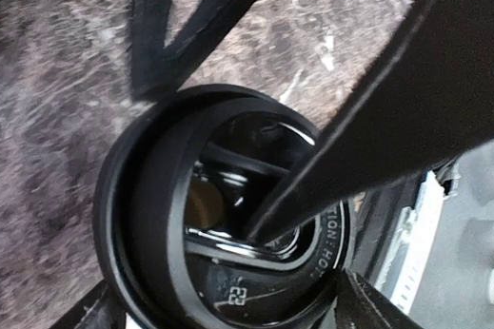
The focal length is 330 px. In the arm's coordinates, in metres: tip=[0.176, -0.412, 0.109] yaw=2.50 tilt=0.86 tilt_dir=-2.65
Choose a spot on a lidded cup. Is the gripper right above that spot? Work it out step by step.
Lidded cup: pixel (212, 275)
Going straight down, the gripper lands at: (231, 295)
Gap right in the picture ~ -0.014 m
Gap up in the picture ~ 0.010 m
Picture right, in the arm's axes = (cos(yaw), sin(yaw)) = (cos(2.50), sin(2.50)) = (-0.801, 0.598)
Picture up, in the arm's axes = (-sin(yaw), cos(yaw)) = (-0.598, -0.801)
Move = gap right * picture right + gap up * picture up = -0.014 * (-0.801, 0.598) + 0.010 * (-0.598, -0.801) = (0.005, -0.016) m
Goal = tip + move = (0.176, -0.412) + (0.005, -0.016) = (0.181, -0.428) m
Length of the move = sqrt(0.005**2 + (-0.016)**2) = 0.017 m
Lined up (within 0.02 m)? 0.017 < 0.02, so yes
